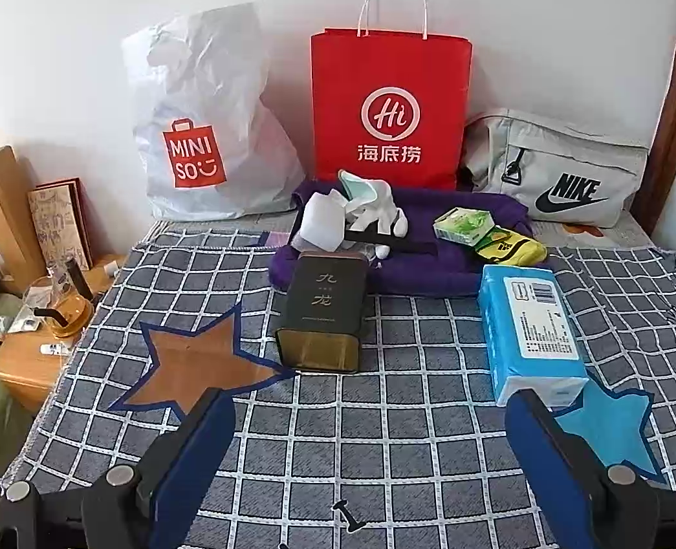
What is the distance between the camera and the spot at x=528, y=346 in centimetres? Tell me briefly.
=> Around 33.9 cm.
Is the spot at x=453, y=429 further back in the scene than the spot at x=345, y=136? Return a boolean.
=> false
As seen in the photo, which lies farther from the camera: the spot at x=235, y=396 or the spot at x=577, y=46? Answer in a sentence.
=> My answer is the spot at x=577, y=46.
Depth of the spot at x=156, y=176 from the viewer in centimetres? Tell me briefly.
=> Close to 54.9 cm.
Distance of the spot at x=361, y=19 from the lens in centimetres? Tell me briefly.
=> 54.1 cm, roughly.
